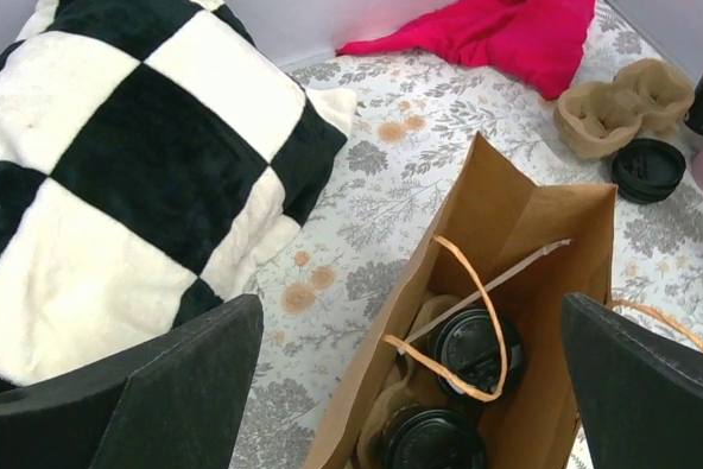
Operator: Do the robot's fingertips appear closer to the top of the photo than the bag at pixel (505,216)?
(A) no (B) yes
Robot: (A) no
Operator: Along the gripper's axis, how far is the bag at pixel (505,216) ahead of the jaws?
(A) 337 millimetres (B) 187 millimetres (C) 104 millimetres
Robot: (B) 187 millimetres
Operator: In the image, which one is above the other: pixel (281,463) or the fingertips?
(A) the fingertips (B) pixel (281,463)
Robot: (A) the fingertips
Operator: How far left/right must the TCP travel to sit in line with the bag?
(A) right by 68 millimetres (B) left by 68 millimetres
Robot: (A) right by 68 millimetres
